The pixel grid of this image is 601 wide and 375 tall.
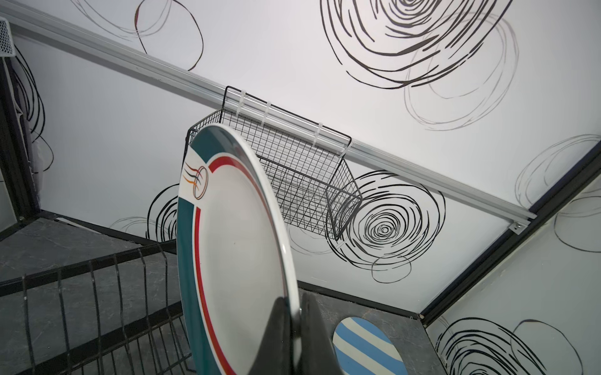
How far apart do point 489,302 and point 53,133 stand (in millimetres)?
1156

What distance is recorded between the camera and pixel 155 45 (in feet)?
1.280

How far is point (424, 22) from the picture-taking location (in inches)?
14.37

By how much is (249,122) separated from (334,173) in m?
0.207

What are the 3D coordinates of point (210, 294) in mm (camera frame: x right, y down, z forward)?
(-73, 87, 182)

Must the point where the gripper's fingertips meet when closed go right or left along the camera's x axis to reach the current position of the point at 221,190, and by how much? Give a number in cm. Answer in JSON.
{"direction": "left", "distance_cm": 6.0}

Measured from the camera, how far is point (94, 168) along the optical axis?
0.505 metres

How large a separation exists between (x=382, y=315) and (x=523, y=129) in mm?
567

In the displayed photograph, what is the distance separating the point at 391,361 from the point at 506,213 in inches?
17.49

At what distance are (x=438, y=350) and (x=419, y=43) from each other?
81.3 cm

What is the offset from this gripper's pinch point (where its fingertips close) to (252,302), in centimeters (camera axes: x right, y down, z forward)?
(-2.9, 2.2, 4.7)

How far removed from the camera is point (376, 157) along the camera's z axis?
0.449 meters

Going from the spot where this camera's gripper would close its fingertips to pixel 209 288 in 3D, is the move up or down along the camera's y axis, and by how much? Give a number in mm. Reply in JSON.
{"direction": "down", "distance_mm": 33}

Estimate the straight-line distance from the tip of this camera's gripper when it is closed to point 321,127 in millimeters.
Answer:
363

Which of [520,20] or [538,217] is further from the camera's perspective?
[538,217]

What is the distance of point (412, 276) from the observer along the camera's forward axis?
0.654m

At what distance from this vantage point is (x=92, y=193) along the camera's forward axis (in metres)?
0.531

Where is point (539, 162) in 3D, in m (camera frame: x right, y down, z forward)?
(0.560, -0.053, 0.479)

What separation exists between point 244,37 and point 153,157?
0.325m

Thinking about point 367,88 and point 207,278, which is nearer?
point 207,278

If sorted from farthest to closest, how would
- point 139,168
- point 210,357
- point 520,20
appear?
1. point 139,168
2. point 520,20
3. point 210,357

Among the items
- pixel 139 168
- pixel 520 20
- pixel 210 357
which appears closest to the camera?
pixel 210 357

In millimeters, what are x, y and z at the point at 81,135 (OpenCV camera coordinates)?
(-478, -109, 471)

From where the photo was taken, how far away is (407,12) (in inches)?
14.12

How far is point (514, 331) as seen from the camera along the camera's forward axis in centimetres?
51.2

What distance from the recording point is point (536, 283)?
1.644 ft
